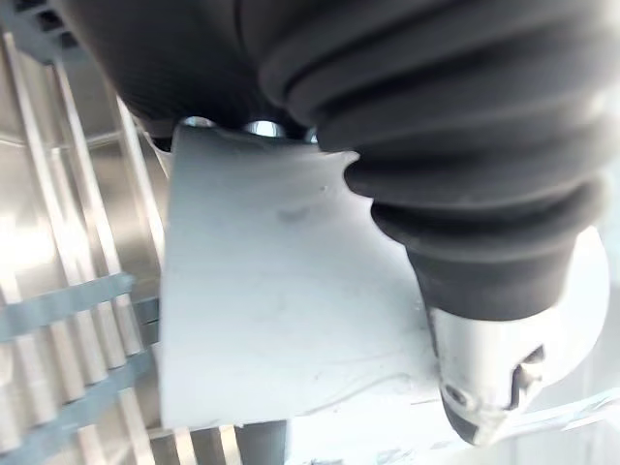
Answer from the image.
Determine whether the point at 469,423 is located at a distance greater than 40 millimetres from the camera. yep
From where the camera sits, does the point at 219,324 lie nearer than the point at 365,37? nope
Estimate how far from the lens the point at 575,308 is. Use millimeters. Leave out the unit. 82
